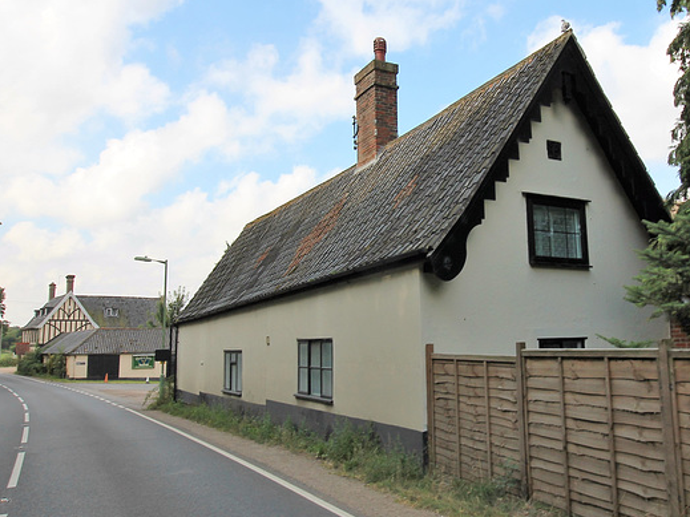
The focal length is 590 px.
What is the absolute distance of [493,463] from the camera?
7.11 m

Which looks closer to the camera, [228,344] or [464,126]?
[464,126]

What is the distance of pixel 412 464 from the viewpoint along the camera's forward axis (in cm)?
818

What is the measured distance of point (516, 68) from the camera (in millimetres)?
11565

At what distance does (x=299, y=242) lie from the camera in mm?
15365

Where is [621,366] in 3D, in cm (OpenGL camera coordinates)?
(269, -105, -569)

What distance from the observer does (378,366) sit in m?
9.58

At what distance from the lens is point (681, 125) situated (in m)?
11.7

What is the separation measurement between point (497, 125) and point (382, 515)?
21.6ft

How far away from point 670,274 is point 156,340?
53.3m

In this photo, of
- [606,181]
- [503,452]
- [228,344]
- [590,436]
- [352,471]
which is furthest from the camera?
[228,344]

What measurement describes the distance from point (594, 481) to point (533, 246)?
4.68 meters

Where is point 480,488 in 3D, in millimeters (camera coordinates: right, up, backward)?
(1601, -2712, -6917)

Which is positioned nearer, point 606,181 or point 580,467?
point 580,467

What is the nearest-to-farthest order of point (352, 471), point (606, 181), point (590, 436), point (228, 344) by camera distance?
point (590, 436), point (352, 471), point (606, 181), point (228, 344)

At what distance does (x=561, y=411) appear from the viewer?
628cm

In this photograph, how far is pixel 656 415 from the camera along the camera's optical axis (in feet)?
17.4

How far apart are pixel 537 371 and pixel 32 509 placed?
248 inches

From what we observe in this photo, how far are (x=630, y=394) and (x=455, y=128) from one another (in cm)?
750

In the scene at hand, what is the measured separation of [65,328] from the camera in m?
71.0

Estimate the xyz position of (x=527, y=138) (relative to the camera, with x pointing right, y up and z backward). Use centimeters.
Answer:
(310, 204, -996)

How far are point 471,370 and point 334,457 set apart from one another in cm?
321

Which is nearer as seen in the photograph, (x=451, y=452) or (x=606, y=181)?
(x=451, y=452)
